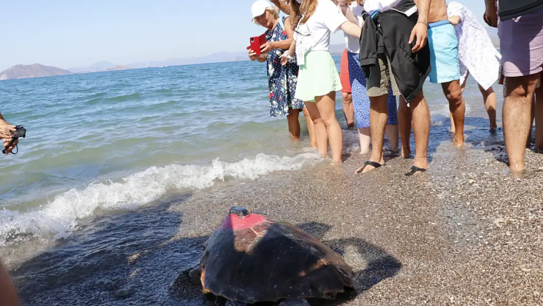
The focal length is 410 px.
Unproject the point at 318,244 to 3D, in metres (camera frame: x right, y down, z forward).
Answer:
(0.28, 0.54, 2.40)

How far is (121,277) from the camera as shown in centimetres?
283

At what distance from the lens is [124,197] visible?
15.0 ft

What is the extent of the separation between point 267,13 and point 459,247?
13.8 feet

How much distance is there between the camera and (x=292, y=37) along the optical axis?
17.0ft

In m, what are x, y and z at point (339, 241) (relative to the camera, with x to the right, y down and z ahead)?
(0.49, 0.63, 2.91)

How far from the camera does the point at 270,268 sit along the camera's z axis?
7.22ft

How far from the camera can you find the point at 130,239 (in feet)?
11.4

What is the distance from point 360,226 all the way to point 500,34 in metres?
1.99

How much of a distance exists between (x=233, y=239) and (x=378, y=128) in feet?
7.62

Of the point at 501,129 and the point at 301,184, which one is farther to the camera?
the point at 501,129

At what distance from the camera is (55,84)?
40.8 meters

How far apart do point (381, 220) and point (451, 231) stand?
1.74 feet

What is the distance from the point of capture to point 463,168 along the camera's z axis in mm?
4004

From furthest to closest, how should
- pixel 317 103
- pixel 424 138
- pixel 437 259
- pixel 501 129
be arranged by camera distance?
1. pixel 501 129
2. pixel 317 103
3. pixel 424 138
4. pixel 437 259

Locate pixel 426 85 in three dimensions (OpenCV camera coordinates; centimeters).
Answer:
(493, -213, 1288)

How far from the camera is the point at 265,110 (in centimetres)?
1077

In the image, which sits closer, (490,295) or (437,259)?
(490,295)

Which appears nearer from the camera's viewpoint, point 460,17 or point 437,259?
point 437,259

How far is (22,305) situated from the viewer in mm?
2617

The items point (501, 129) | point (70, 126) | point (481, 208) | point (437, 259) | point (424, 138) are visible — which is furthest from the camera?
point (70, 126)

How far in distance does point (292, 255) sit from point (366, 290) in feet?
1.54

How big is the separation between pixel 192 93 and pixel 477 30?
13.7 meters
